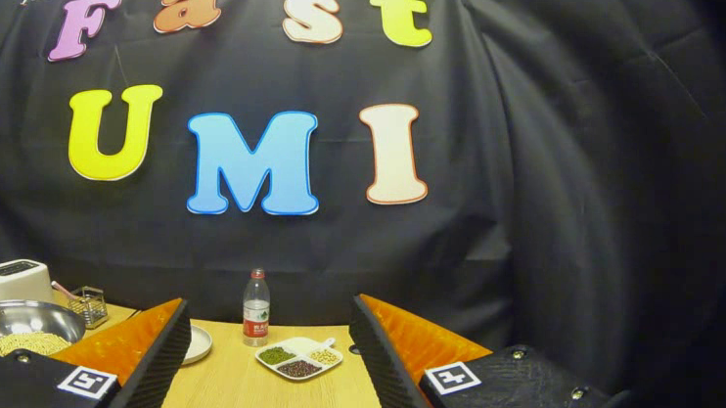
How much distance lies between pixel (21, 45) and the white toaster at (12, 280), point to point? No need to be exact. Answer: Roughly 101 cm
the white toaster at (12, 280) vs pixel (186, 69), which is further away Answer: Pixel (186, 69)
Tell me the distance from the camera to pixel (280, 176). No need to be exact. Answer: Roughly 75 cm
Pixel (502, 320) closer than 180 cm to the lens? Answer: Yes
If I'm looking through this camera, how far away is pixel (69, 140)? No need to be exact. Answer: Roughly 59 cm
Estimate the distance from the camera to pixel (21, 45). No need to be exact. Answer: Roughly 46 cm
depth from camera for pixel (439, 111)
No need to be exact. Answer: Roughly 83 cm
How much is the distance from pixel (186, 69) to pixel (502, 320)? No need to be exact. Answer: Roughly 121 cm
